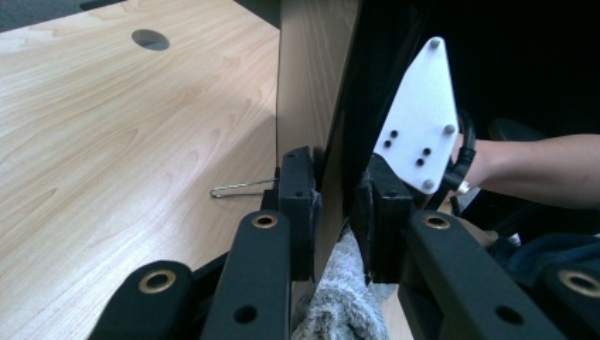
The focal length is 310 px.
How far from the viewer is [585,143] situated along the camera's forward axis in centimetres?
33.1

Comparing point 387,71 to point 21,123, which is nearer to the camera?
point 387,71

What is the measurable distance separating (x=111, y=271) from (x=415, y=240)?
25.3cm

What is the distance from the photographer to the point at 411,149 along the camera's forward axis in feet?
0.581

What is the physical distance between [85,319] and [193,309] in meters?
0.218

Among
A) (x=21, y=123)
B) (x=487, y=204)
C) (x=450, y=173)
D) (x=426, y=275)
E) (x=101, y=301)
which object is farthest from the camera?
(x=487, y=204)

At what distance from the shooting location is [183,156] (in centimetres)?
33.5

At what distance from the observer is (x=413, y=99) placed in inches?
7.05

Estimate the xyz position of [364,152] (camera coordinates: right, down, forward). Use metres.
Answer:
(0.018, -0.005, 0.084)

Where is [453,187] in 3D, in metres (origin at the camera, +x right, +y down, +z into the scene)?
(0.088, 0.010, 0.176)

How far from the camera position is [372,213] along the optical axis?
3.24 inches

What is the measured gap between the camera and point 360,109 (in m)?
0.076

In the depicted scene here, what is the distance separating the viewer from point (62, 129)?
0.973 ft

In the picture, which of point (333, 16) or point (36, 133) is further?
point (36, 133)

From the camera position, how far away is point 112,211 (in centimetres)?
26.9

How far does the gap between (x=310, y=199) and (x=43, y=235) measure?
10.16 inches

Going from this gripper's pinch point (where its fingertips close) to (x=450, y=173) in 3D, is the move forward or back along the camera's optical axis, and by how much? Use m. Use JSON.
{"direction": "forward", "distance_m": 0.065}

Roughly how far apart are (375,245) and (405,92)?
12.7 centimetres

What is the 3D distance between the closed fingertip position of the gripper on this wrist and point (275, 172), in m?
0.239

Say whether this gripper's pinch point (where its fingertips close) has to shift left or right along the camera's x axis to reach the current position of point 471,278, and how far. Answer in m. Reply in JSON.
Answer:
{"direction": "right", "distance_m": 0.021}

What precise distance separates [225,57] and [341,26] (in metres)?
0.449

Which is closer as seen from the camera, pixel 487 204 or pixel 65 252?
pixel 65 252

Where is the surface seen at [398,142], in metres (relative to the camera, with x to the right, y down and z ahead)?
(0.058, -0.016, 0.180)

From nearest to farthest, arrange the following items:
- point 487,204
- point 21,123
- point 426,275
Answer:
point 426,275
point 21,123
point 487,204

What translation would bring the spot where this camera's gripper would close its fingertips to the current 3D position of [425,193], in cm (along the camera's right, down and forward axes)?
(6.0, 1.1, 6.0)

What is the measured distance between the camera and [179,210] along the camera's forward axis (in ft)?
0.968

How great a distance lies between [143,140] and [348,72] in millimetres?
312
